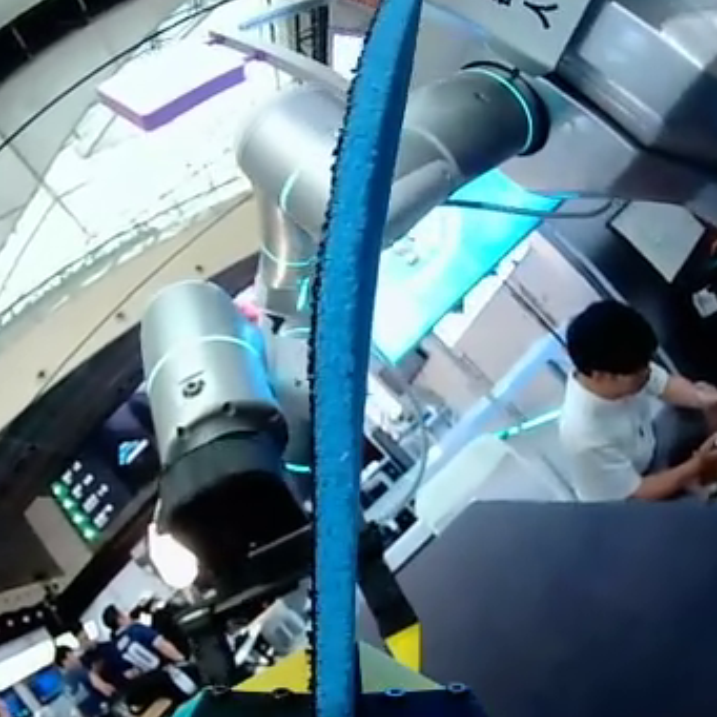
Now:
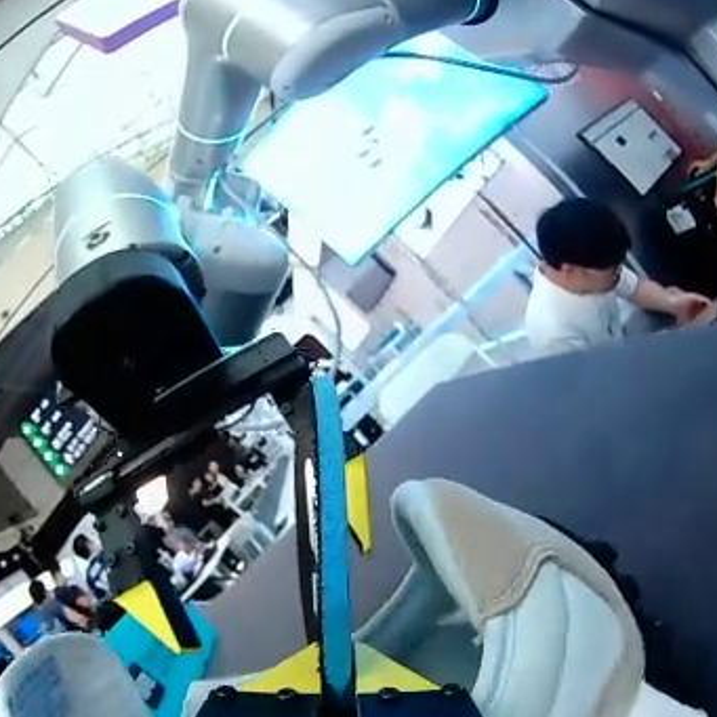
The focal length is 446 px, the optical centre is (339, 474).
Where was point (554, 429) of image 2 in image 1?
[585, 595]
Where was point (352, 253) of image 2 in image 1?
[394, 351]
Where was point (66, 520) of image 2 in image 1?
[92, 584]
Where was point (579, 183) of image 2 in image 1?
[607, 275]
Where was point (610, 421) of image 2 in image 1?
[635, 599]
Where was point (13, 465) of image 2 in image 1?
[42, 523]
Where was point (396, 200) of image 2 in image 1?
[435, 298]
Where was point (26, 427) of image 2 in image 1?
[56, 488]
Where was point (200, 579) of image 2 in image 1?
hidden
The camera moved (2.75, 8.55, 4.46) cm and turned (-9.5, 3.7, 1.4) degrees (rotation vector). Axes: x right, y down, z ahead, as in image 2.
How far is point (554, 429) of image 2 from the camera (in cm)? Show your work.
In image 1: (585, 595)
Lens distortion: too large to triangulate
Depth by eye ≈ 35.6 cm
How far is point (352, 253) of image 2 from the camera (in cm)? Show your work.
In image 1: (394, 351)
Lens distortion: too large to triangulate
Depth by eye ≈ 150.1 cm
